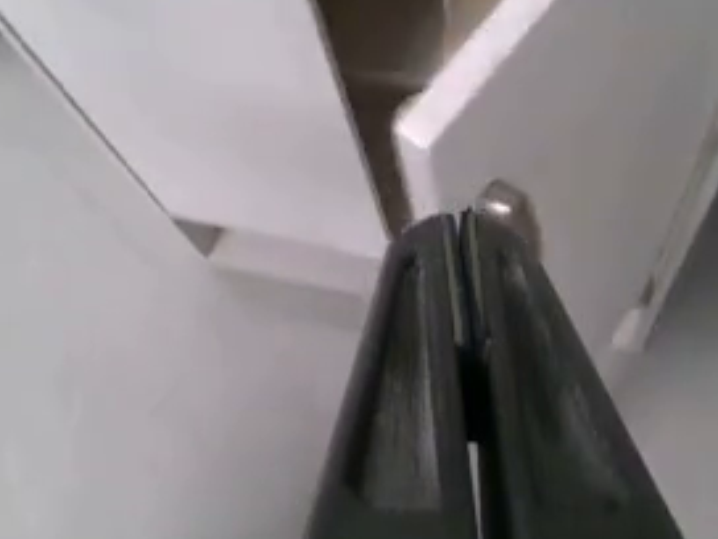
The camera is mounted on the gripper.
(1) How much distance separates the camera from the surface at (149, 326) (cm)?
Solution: 117.0 centimeters
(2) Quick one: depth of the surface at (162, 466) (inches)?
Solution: 43.1 inches
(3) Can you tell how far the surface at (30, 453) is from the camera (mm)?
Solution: 1145 millimeters
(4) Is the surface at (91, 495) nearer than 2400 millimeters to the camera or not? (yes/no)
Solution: Yes
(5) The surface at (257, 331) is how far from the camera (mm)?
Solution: 1122 millimeters
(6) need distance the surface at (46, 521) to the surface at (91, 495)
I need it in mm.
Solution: 68 millimeters
